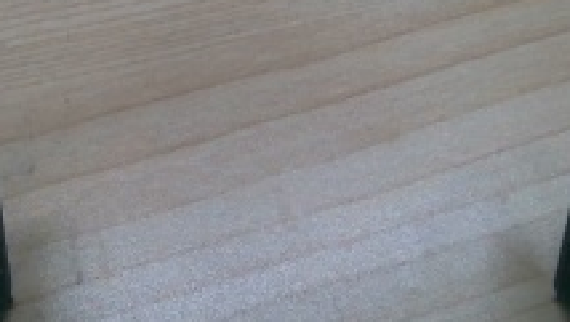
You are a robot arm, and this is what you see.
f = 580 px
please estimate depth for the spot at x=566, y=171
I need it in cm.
It's about 11.5 cm away.

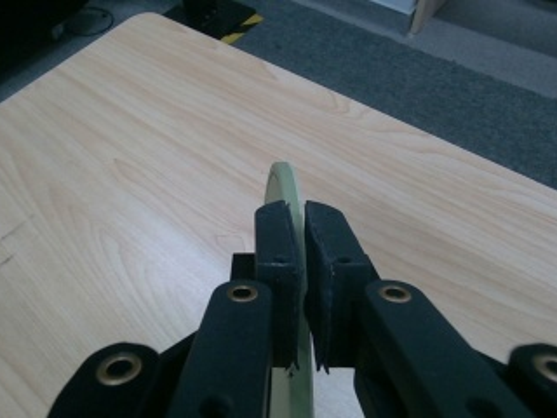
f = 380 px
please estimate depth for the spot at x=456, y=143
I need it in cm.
It's about 109.0 cm away.

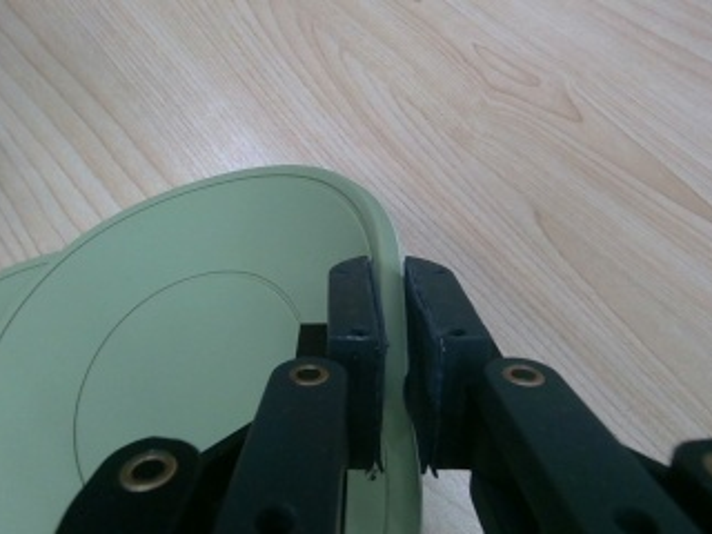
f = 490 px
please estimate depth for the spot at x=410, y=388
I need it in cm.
It's about 8.7 cm away.

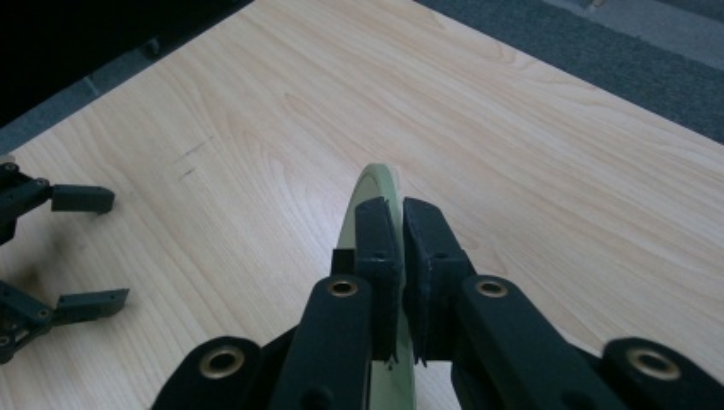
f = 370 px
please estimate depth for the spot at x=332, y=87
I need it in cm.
It's about 35.6 cm away.

